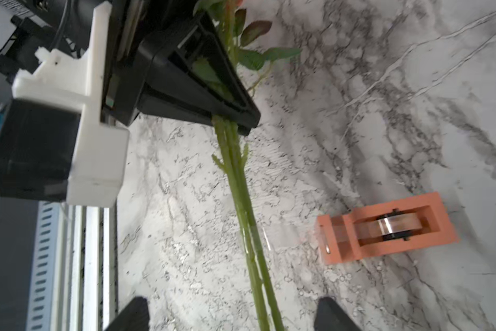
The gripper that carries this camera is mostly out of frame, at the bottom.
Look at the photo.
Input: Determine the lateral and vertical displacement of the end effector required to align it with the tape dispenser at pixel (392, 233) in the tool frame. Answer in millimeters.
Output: 148 millimeters right, 77 millimeters down
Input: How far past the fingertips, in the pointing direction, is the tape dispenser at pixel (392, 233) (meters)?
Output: 0.133 meters
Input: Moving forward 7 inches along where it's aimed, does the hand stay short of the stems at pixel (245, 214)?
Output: Nope
